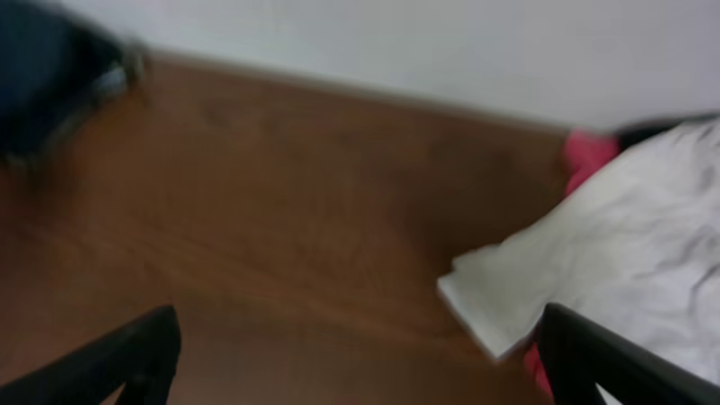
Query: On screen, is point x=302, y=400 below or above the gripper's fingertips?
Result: below
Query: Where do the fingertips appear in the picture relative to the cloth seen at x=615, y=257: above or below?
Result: below
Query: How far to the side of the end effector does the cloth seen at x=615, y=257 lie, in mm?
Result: 283 to the right
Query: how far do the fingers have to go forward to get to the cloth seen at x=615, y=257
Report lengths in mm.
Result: 266
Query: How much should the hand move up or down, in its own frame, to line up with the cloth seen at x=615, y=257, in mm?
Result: 150 down
